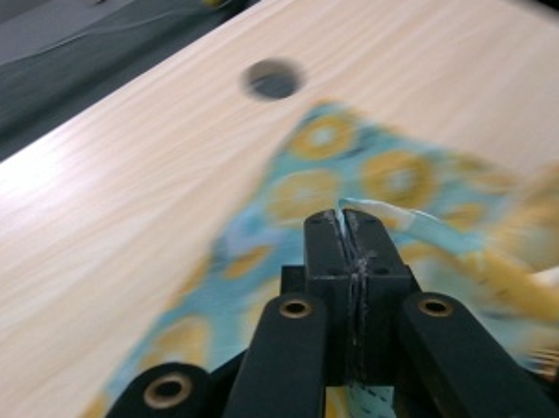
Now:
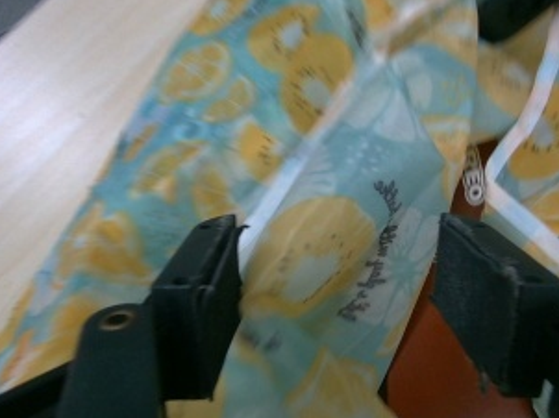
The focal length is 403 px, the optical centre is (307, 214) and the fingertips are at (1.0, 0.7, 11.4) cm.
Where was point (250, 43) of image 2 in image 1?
[363, 178]
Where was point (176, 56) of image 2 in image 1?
[281, 175]
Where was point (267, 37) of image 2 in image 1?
[379, 176]
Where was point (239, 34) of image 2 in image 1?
[350, 168]
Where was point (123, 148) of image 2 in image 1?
[220, 263]
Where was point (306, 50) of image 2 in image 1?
[416, 197]
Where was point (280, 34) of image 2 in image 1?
[391, 176]
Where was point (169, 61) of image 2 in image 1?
[273, 179]
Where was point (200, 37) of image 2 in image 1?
[307, 161]
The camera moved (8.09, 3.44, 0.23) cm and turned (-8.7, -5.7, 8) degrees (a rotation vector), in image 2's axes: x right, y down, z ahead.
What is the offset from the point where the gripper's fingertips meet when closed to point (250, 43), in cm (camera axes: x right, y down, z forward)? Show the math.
Match in image 1: (363, 178)
Lens distortion: small
With the camera's turn undone = (363, 178) rotated by (8.7, 5.7, -8) degrees = (396, 103)
Parallax in x = 396 - 250 = 146 px
Pixels from centre = 396 - 307 = 89 px
Depth = (focal length * move right - pixels from centre * move ahead) / parallax = (403 * 8.09 - 89 * 0.23) / 146 = (3260.27 - 20.47) / 146 = 3239.8 / 146 = 22.2 cm
Right of the camera = (x - centre x) * depth / focal length = (250 - 307) * 22.2 / 403 = -3.1 cm
Down from the camera = (y - centre y) * depth / focal length = (43 - 214) * 22.2 / 403 = -9.4 cm
From the fingertips = (right, down, depth) - fingertips = (-3.1, -9.4, 22.2) - (1.0, 0.7, 11.4) = (-4.1, -10.1, 10.8) cm
Between the fingers? no
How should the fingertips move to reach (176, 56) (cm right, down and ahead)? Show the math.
Match in image 1: (281, 175)
Lens distortion: small
With the camera's turn undone = (281, 175) rotated by (8.7, 5.7, -8) degrees = (311, 113)
Parallax in x = 311 - 176 = 135 px
Pixels from centre = 311 - 307 = 4 px
Depth = (focal length * move right - pixels from centre * move ahead) / parallax = (403 * 8.09 - 4 * 0.23) / 135 = (3260.27 - 0.92) / 135 = 3259.35 / 135 = 24.1 cm
Right of the camera ~ -7.9 cm
Down from the camera ~ -9.6 cm
From the fingertips = (right, down, depth) - fingertips = (-7.9, -9.6, 24.1) - (1.0, 0.7, 11.4) = (-8.9, -10.3, 12.7) cm
Between the fingers? no
